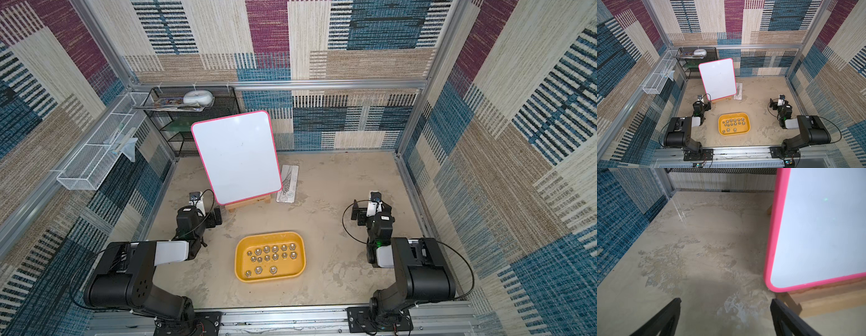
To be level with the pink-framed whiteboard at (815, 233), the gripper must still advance 15 millimetres.
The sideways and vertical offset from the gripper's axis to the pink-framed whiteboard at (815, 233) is 75 millimetres to the right and 63 millimetres up.
